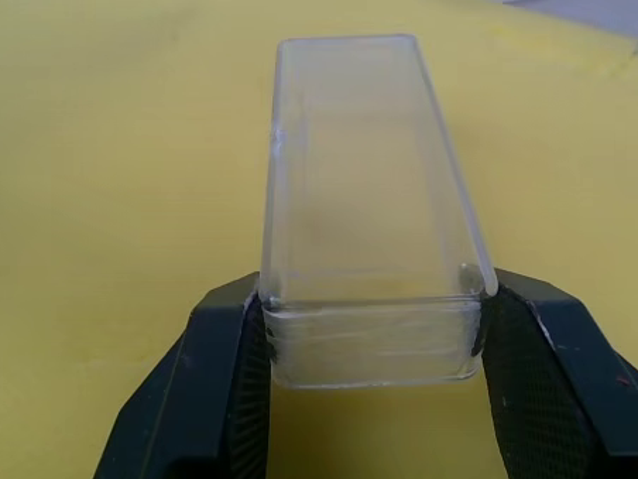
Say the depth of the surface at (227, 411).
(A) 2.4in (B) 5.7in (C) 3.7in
(A) 2.4in
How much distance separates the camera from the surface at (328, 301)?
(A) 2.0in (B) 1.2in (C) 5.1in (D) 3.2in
(D) 3.2in
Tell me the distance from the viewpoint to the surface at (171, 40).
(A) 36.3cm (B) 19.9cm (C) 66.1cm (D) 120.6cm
(B) 19.9cm
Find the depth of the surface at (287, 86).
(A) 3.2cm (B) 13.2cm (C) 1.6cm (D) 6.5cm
(B) 13.2cm
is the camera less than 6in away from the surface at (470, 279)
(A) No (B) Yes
(B) Yes
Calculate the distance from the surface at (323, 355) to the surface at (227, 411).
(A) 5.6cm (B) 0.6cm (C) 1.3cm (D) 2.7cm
(D) 2.7cm
